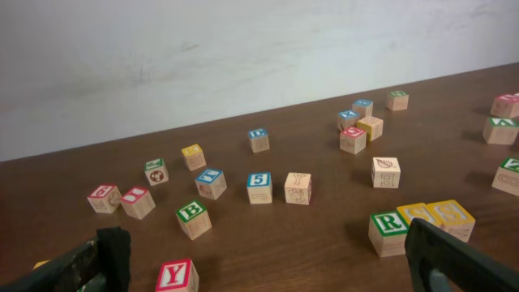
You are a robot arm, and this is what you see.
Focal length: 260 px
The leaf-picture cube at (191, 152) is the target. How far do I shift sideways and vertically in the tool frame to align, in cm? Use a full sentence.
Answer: The sideways and vertical offset from the gripper's axis to the leaf-picture cube at (191, 152) is 11.5 cm left and 13.3 cm down.
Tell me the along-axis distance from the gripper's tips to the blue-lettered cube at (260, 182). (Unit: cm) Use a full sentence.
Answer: Only counting the approach direction, the blue-lettered cube at (260, 182) is forward of the fingertip plane by 22.2 cm.
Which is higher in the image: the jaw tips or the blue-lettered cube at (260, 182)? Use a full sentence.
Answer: The blue-lettered cube at (260, 182) is higher in the image.
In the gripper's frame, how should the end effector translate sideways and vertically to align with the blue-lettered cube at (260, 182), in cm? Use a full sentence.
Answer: Aligning the claw with the blue-lettered cube at (260, 182) in the end effector's frame takes 0.1 cm right and 12.4 cm down.
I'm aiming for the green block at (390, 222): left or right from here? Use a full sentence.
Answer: Relative to the gripper, the green block at (390, 222) is on the right.
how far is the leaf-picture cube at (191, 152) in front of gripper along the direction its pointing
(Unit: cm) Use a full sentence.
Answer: The remaining forward travel before the fingers are even with the leaf-picture cube at (191, 152) is 32.3 cm.
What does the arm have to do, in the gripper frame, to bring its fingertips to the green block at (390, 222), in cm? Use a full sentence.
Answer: In the gripper frame, the offset from the fingertips to the green block at (390, 222) is 13.2 cm right, 11.2 cm down and 13.2 cm forward.
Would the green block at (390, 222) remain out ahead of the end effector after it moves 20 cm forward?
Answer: no
